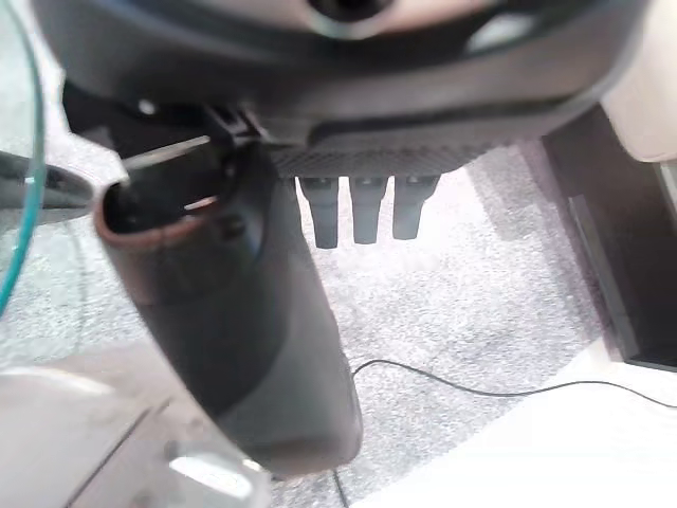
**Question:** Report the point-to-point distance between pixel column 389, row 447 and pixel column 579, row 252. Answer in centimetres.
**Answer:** 55.5

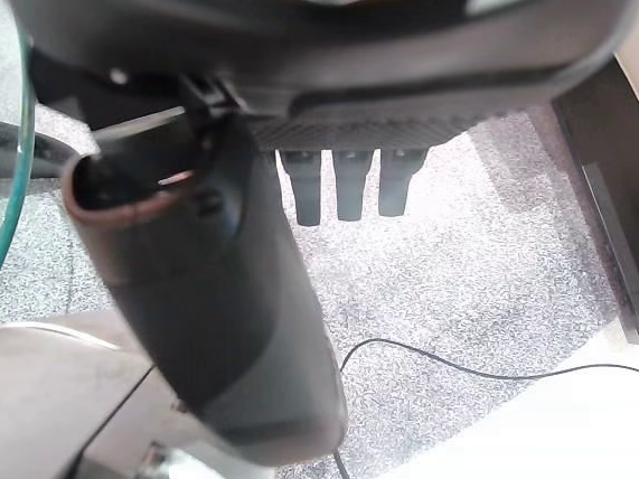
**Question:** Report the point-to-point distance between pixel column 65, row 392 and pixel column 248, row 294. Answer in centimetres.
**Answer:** 7.3

